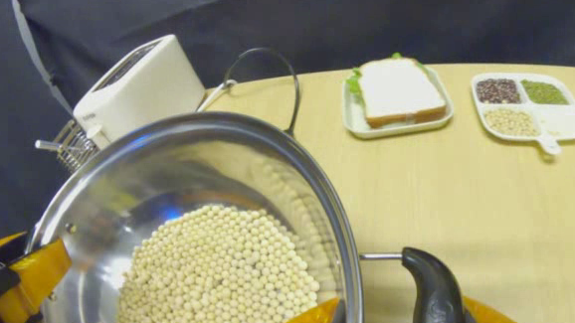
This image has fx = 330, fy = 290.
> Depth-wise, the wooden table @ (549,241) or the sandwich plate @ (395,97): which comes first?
the wooden table
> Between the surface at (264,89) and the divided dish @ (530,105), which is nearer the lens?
the divided dish @ (530,105)
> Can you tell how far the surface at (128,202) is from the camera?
I'd estimate 264mm.
